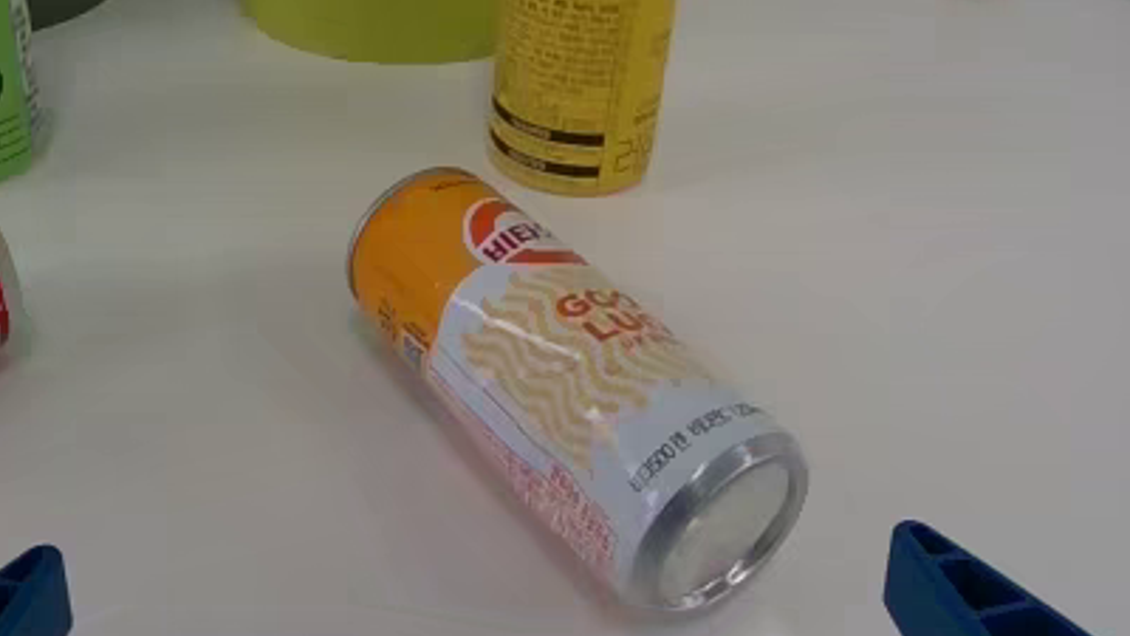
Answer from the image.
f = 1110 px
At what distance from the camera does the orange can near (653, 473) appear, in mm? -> 232
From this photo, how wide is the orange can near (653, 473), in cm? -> 5.4
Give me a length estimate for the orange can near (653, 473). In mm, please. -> 137
